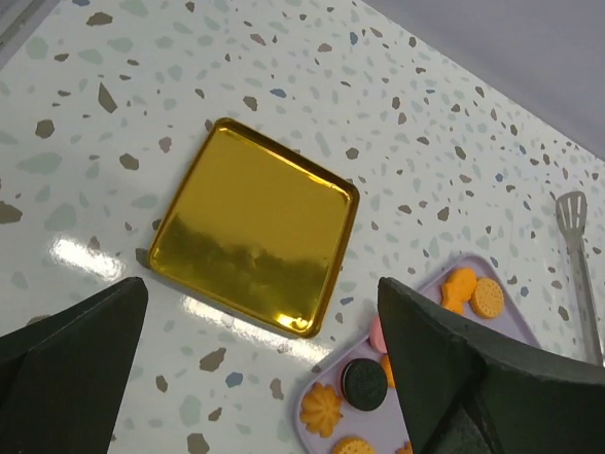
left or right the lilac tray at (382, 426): Right
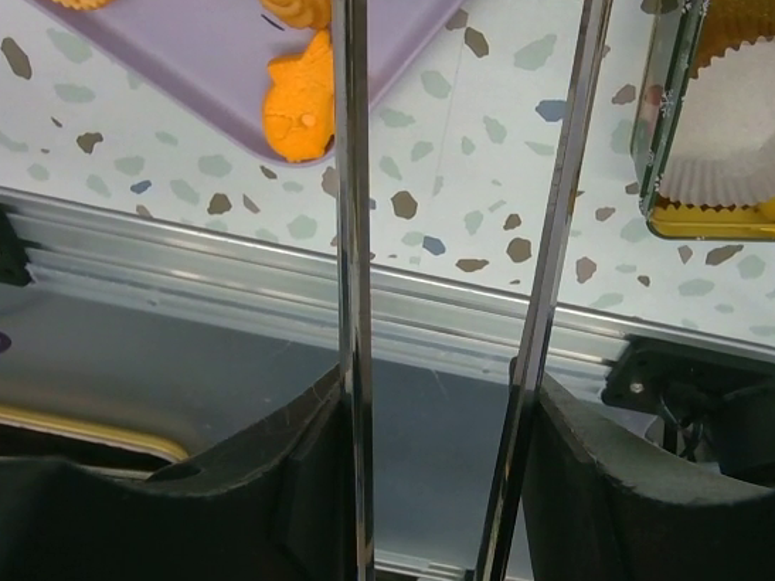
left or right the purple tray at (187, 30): Left
